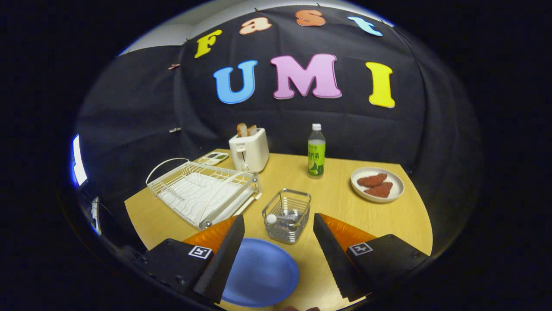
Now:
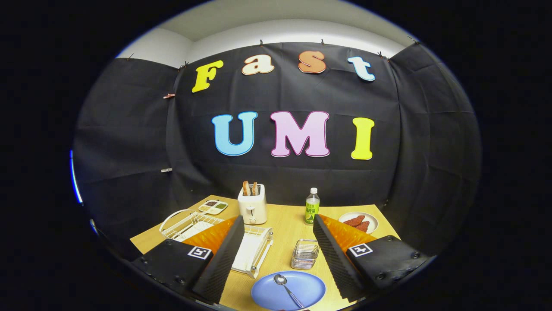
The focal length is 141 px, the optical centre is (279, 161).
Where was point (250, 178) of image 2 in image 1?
[254, 126]
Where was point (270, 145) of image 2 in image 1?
[272, 88]
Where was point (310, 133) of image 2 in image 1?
[316, 73]
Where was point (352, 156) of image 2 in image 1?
[371, 101]
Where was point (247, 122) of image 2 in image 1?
[247, 69]
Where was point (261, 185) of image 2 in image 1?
[261, 129]
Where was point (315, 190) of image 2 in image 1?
[318, 126]
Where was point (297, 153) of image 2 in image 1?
[303, 93]
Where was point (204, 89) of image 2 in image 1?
[206, 53]
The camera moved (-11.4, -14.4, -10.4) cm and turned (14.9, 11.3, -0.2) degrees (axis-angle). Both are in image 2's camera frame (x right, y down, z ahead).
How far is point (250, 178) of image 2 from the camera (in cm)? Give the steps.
Same point in image 1: (254, 126)
Lens distortion: too large to triangulate
Estimated depth ≈ 86.7 cm
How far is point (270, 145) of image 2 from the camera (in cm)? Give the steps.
Same point in image 1: (272, 88)
Lens distortion: too large to triangulate
Estimated depth ≈ 82.1 cm
